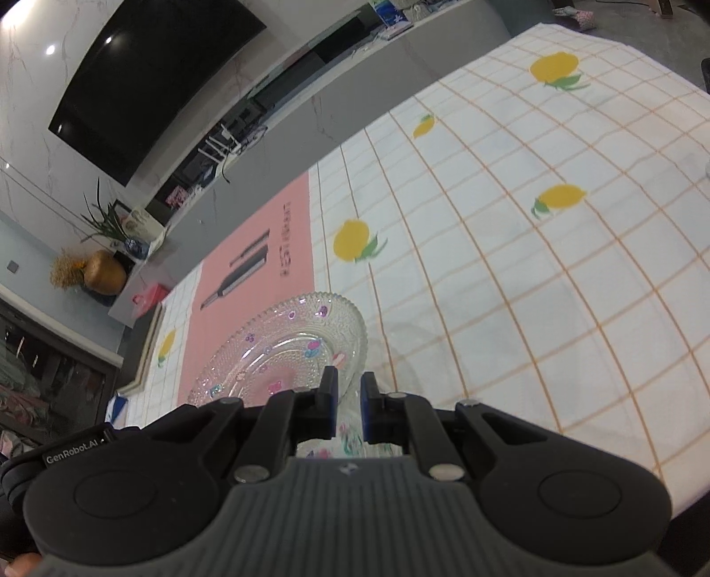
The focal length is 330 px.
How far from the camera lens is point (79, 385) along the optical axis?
199.7cm

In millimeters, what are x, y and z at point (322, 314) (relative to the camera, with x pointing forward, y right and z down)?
(199, -16, 9)

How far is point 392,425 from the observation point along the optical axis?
0.091 meters

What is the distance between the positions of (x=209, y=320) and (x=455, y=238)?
0.387 metres

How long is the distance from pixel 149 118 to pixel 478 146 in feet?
5.544

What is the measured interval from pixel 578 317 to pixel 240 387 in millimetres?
222

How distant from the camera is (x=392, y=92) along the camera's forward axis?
1.252m

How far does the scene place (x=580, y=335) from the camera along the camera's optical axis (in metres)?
0.170

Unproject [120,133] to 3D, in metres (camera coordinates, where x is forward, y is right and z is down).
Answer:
(1.296, -1.211, -0.881)

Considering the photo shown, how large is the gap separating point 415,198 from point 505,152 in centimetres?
10.6

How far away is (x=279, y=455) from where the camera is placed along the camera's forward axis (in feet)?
0.205

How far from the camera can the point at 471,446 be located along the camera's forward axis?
0.233ft

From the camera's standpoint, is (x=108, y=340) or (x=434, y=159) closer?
(x=434, y=159)

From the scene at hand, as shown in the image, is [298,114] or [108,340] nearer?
[298,114]

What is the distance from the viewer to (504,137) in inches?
11.37

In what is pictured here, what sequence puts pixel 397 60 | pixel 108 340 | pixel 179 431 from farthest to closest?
pixel 108 340 > pixel 397 60 > pixel 179 431

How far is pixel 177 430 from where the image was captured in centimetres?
7.1

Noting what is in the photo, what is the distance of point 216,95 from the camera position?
4.458ft

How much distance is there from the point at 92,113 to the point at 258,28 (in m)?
0.981

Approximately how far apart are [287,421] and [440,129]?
390 millimetres

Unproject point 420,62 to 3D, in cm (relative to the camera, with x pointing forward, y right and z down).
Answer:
(114.2, 30.3, -101.9)

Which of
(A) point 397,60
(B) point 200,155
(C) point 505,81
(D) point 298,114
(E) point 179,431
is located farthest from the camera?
(B) point 200,155

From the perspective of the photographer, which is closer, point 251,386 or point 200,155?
point 251,386
